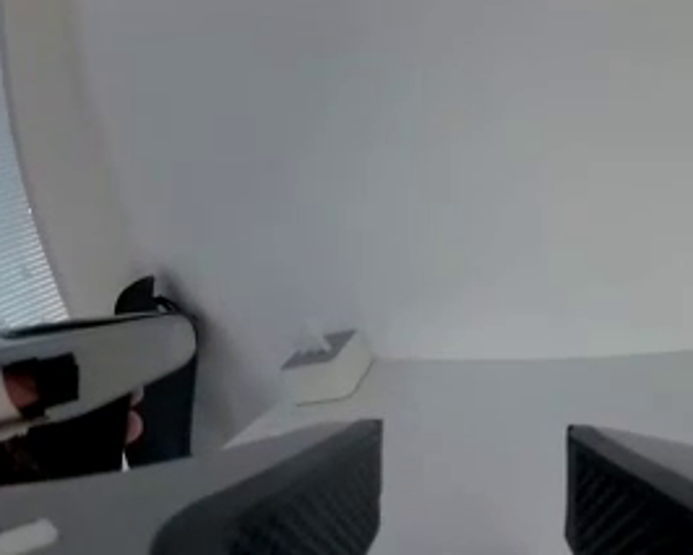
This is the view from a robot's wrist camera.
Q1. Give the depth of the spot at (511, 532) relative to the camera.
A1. 11.8 in

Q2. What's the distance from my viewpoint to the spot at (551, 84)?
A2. 13.4 in

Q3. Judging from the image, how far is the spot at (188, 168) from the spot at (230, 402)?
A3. 26.9 in

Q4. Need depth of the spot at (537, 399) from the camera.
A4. 17.4 in

